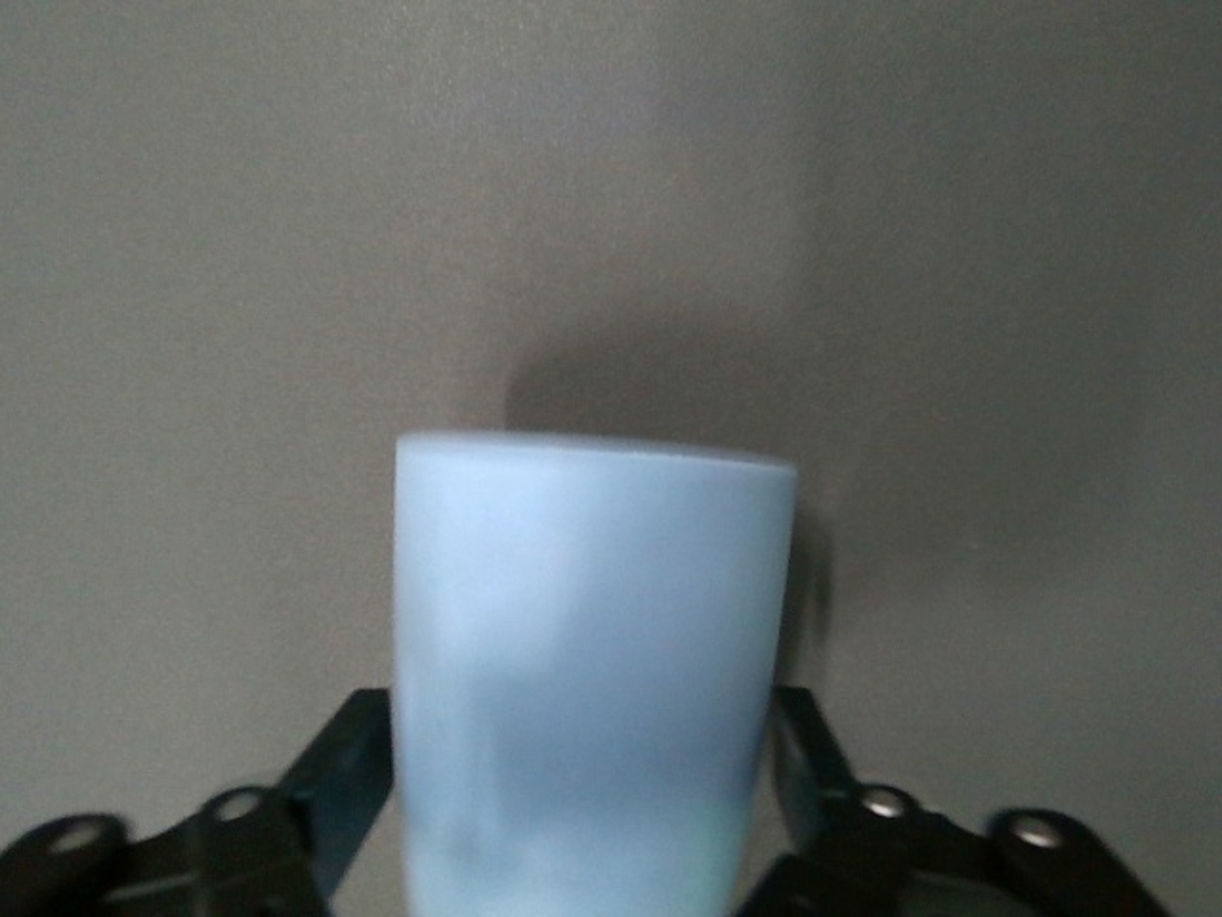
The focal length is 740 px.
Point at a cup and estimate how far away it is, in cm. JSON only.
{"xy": [592, 583], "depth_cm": 11.2}
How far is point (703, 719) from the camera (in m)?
0.12
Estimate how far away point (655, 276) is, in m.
0.17
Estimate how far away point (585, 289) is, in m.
0.18
